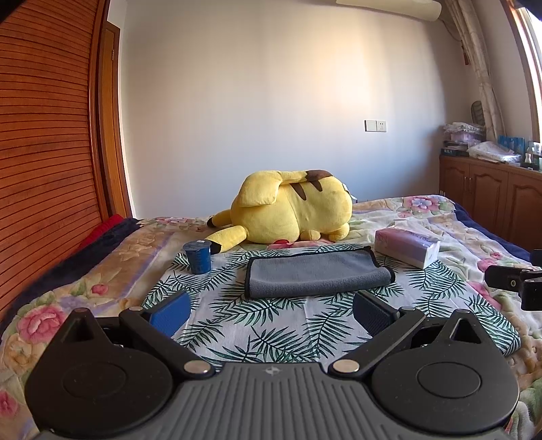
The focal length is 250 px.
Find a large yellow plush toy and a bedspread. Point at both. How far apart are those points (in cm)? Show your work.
Large yellow plush toy: at (275, 205), depth ≈ 75.2 cm
Bedspread: at (119, 283), depth ≈ 53.5 cm
Offset across the image ≈ 44.1 cm
Depth offset = 75.2 - 53.5 = 21.7 cm
Straight-line distance = sqrt(offset across the image^2 + depth offset^2) = sqrt(44.1^2 + 21.7^2) = 49.1 cm
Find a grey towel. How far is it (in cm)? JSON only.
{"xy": [300, 269], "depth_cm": 55.4}
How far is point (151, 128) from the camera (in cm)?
163.8
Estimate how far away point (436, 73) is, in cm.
142.7
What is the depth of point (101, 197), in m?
0.804
